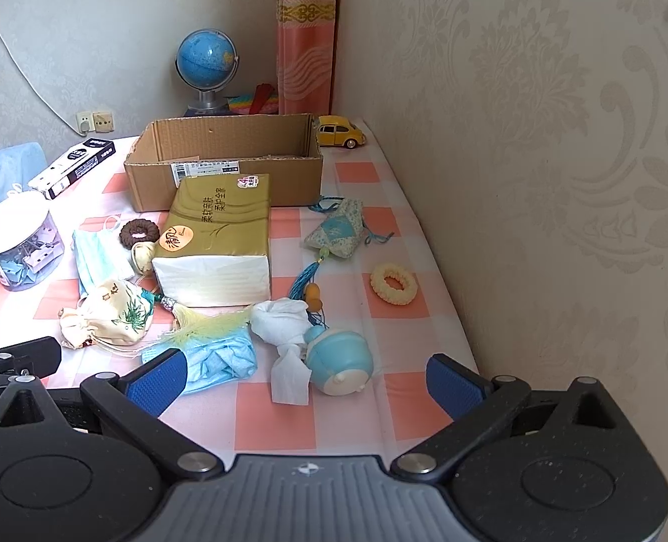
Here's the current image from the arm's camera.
1. Say how much deeper the open cardboard box at (226, 166) sits than the blue ceramic pot at (341, 363). Answer in a sentence.
The depth of the open cardboard box at (226, 166) exceeds that of the blue ceramic pot at (341, 363) by 13.9 cm.
2. Work out how far the crumpled blue mask at (216, 358) is from the camera's viewpoint. Answer in a sentence.
The crumpled blue mask at (216, 358) appears at a camera distance of 24.6 cm.
3. What's the as-the-crow-flies distance from the blue-green sachet at (338, 231) to the yellow toy car at (341, 134)? Answer in a sentence.
The straight-line distance between the blue-green sachet at (338, 231) and the yellow toy car at (341, 134) is 24.5 cm.
4. What's the range from the camera to the blue-green sachet at (338, 231)? Answer in a sentence.
In this image, the depth of the blue-green sachet at (338, 231) is roughly 36.7 cm.
